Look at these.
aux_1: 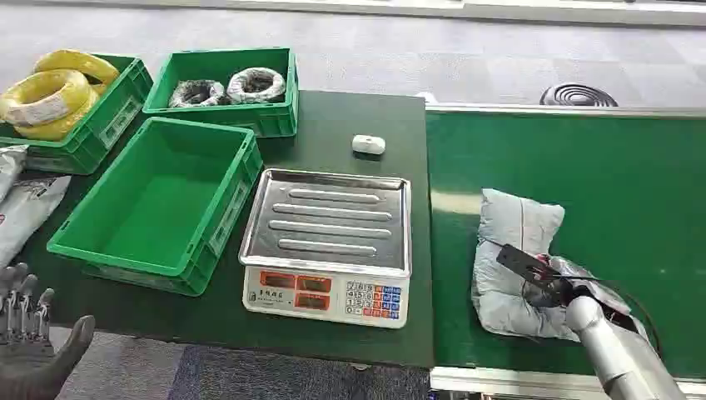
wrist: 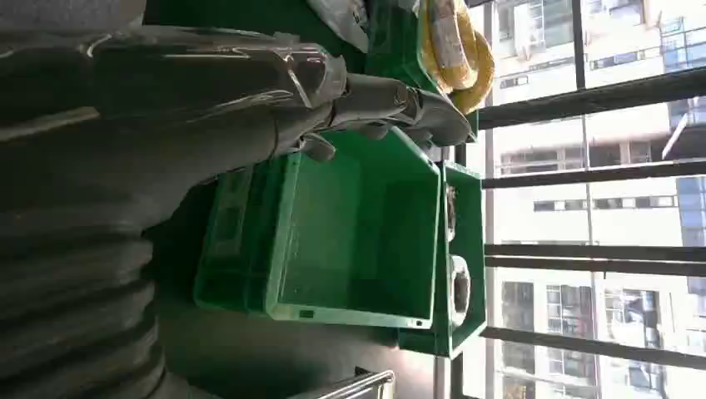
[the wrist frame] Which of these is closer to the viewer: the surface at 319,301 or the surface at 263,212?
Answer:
the surface at 263,212
